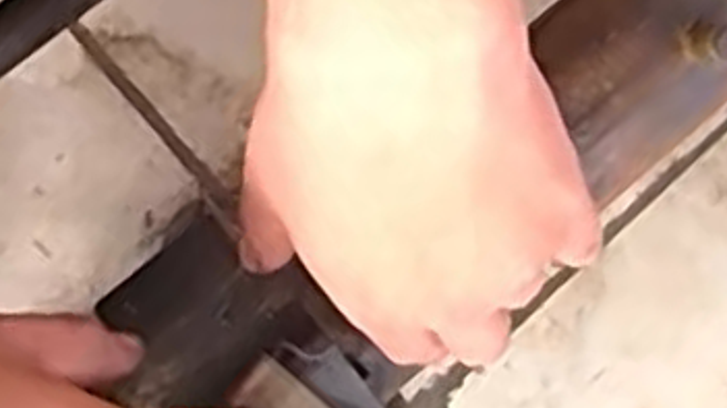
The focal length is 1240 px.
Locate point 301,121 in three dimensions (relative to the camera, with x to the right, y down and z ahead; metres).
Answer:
(-0.016, -0.022, 0.323)

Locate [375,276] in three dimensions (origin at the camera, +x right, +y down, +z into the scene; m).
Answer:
(0.004, 0.021, 0.360)

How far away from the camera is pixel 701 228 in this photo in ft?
2.59

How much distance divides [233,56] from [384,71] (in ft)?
1.63

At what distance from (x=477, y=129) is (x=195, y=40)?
49.4cm

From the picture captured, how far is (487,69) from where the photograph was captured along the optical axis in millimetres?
305

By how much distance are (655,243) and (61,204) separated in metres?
0.37

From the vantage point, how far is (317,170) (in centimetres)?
33.3

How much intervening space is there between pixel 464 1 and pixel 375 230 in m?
0.08

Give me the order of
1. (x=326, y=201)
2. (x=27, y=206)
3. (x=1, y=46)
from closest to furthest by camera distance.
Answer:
(x=326, y=201), (x=1, y=46), (x=27, y=206)

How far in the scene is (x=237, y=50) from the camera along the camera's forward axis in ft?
2.58

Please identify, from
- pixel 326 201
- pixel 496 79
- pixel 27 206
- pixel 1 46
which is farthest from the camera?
pixel 27 206

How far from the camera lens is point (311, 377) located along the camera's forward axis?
1.364 feet

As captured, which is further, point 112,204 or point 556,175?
point 112,204

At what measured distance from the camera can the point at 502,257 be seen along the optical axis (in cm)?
36.2

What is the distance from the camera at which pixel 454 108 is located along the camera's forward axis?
1.014 ft

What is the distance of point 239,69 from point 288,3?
488 millimetres

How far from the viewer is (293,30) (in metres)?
0.30

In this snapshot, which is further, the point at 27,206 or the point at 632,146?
the point at 27,206

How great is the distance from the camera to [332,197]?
13.37 inches

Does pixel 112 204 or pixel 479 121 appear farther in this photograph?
pixel 112 204

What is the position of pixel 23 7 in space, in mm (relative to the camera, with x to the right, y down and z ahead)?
(-124, -72, 451)

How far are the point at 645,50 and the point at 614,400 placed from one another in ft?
1.22
